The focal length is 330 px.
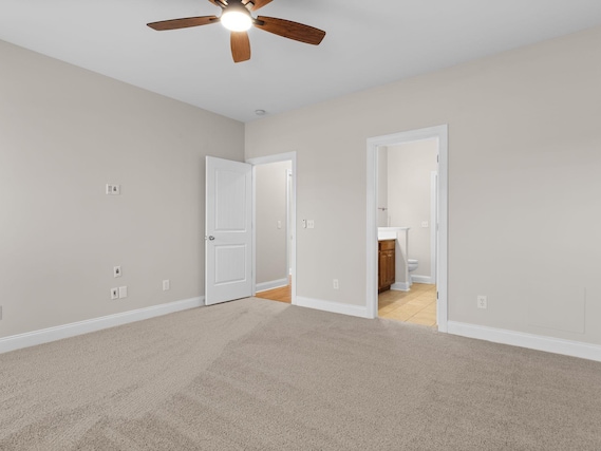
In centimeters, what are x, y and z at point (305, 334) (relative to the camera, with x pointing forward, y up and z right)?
(338, -111, 5)

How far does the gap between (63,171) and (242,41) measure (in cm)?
227

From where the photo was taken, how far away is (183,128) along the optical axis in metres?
4.38

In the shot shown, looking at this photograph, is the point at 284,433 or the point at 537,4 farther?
the point at 537,4

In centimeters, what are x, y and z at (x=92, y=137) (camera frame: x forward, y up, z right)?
(349, 93, -220)

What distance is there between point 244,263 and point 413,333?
266 cm

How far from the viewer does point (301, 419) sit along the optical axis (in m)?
1.88

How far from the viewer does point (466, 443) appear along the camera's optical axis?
1673 millimetres

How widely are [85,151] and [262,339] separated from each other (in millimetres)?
2655

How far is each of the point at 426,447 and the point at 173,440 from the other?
4.18ft

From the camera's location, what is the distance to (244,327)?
3.58 metres

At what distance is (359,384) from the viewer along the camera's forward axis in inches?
90.3

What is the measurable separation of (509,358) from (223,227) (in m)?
3.65

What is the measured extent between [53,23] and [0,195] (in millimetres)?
1523

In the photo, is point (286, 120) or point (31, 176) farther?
point (286, 120)

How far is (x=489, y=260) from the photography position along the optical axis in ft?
10.4

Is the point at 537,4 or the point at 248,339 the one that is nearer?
the point at 537,4

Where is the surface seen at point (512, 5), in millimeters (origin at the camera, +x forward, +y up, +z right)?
(2436, 1615, 1560)

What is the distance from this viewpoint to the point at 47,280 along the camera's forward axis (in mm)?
3156

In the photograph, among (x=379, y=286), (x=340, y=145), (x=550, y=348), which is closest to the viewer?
(x=550, y=348)

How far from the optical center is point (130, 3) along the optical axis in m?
2.42

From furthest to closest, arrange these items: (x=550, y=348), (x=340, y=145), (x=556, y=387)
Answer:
(x=340, y=145)
(x=550, y=348)
(x=556, y=387)

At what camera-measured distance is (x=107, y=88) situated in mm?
3604
